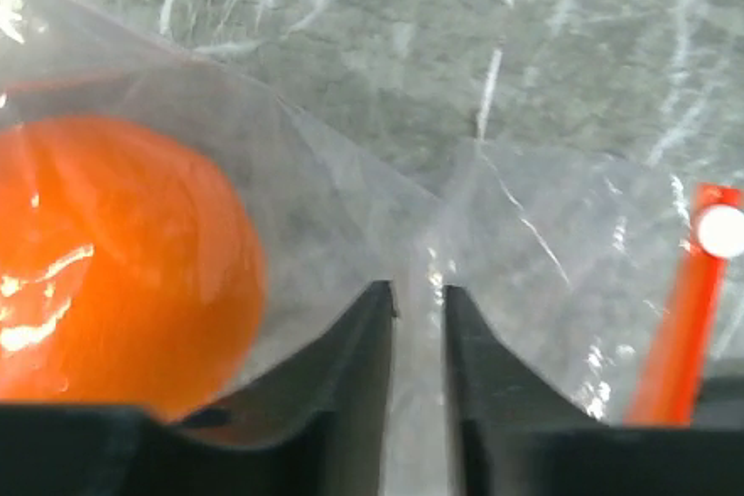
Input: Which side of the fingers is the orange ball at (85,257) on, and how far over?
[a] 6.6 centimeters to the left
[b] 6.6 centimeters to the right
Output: [a] 6.6 centimeters to the left
